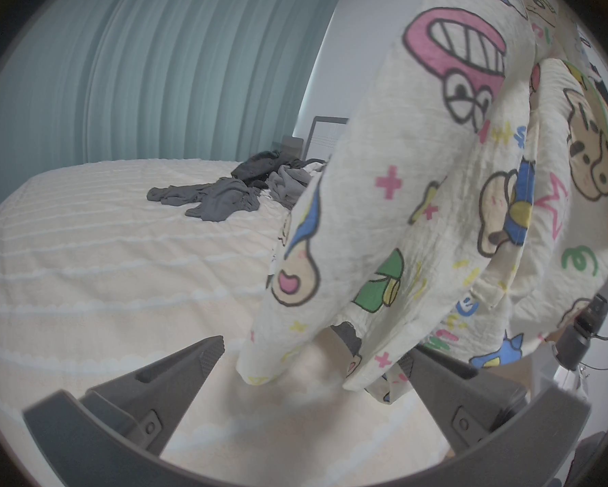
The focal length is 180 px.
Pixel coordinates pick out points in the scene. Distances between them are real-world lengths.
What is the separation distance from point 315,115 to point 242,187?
118.6 centimetres

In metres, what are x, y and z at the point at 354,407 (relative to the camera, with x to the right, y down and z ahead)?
(0.051, 0.168, 0.134)

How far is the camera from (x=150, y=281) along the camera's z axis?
192mm

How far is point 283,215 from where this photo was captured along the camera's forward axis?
1.612 ft

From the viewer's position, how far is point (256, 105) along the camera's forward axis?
121.2 centimetres

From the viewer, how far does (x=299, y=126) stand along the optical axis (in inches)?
55.75

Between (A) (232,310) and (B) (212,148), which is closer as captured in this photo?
(A) (232,310)

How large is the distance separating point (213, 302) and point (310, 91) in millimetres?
1755

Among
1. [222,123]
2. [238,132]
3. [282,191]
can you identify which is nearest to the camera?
[282,191]

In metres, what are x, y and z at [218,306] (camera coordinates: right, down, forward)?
(-0.107, 0.078, 0.199)

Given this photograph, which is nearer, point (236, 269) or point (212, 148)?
point (236, 269)

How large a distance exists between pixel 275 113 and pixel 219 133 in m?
0.527

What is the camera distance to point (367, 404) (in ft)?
0.451

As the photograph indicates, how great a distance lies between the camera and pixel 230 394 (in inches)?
4.80

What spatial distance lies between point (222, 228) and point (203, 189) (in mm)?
190

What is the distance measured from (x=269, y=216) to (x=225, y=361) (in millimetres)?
370

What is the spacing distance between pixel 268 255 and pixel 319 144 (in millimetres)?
1179

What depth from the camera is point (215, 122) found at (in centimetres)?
110.3

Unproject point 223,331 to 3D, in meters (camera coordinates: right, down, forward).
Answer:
(-0.091, 0.098, 0.175)

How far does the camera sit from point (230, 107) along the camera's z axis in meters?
1.096

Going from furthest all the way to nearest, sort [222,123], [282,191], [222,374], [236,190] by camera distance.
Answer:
[222,123]
[282,191]
[236,190]
[222,374]

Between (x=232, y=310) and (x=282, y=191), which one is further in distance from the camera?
(x=282, y=191)

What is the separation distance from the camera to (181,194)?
409 millimetres
